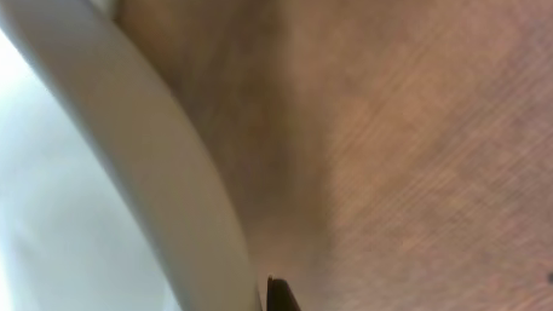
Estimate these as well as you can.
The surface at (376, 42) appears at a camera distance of 0.17 m.
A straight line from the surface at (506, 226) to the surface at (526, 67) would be 0.06 m long.
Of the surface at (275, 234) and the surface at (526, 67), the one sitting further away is the surface at (275, 234).
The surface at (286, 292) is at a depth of 0.08 m.
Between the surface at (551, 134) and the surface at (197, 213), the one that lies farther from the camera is the surface at (551, 134).
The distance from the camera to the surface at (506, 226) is 0.16 m.
